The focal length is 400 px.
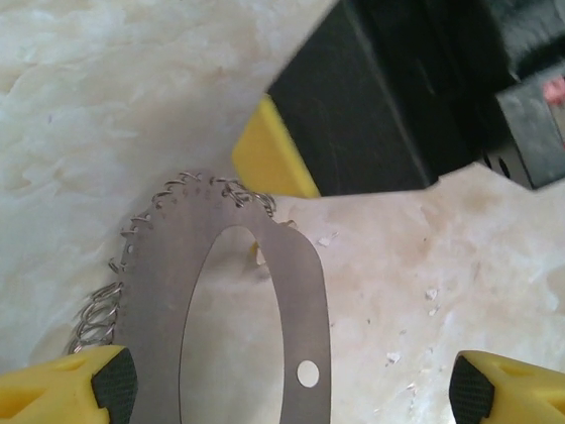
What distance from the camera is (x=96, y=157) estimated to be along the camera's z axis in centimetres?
25.3

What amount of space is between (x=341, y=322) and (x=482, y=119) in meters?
0.150

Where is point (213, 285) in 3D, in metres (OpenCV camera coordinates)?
(-0.039, 0.041, 0.224)

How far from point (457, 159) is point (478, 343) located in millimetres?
161

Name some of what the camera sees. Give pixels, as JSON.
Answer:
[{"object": "keyring", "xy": [155, 271]}]

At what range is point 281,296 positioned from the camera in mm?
148

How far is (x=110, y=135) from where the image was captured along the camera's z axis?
26.3cm

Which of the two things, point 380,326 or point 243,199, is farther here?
point 380,326

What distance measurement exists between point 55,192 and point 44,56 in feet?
0.380

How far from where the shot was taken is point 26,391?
72mm

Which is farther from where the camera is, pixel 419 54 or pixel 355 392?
pixel 355 392

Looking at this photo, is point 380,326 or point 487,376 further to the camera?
point 380,326

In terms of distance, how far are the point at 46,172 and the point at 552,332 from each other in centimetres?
32.6

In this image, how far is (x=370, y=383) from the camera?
0.210m

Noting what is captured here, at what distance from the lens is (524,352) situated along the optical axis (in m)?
0.229

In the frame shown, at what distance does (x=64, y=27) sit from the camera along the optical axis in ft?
0.991

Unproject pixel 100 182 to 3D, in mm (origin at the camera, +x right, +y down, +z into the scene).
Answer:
(-112, -18, 245)

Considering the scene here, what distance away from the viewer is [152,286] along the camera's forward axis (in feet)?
0.649
